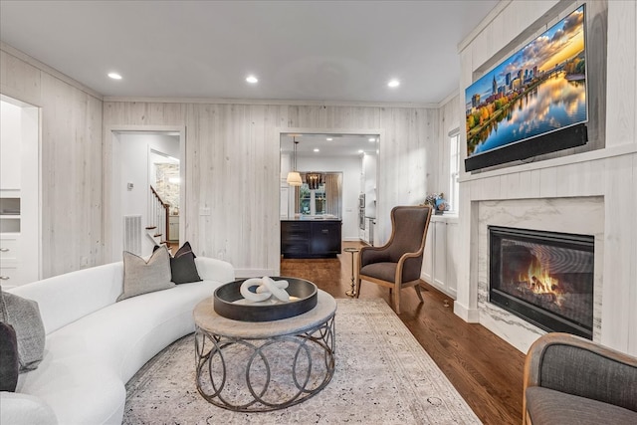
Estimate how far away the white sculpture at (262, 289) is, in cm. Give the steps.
Opposite edges: (239, 287), (287, 287)
Real size ≈ 32.6 cm
Size in the image = 287 - 239 = 48 px
Focal length ≈ 300 px
Distance from the camera = focal length × real size / size in the image = 300 × 32.6 / 48 = 203.8 cm
